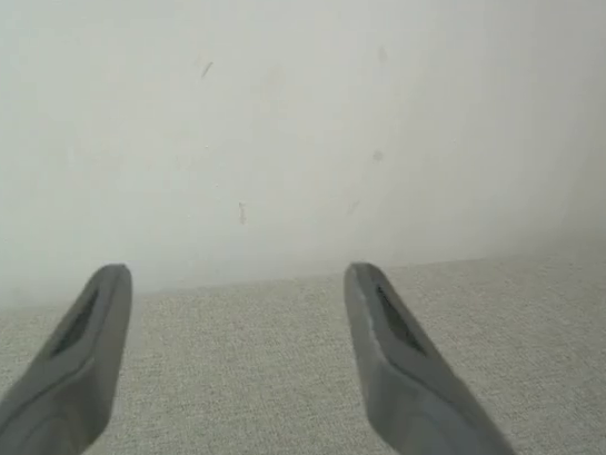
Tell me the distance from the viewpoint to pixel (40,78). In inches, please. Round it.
15 in.
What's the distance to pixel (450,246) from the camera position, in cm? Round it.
56 cm.
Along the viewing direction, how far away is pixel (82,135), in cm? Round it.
41 cm.
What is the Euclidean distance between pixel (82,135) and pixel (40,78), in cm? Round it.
5 cm.
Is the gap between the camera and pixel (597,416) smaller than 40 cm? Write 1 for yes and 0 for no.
1
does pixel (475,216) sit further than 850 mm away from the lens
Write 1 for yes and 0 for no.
0
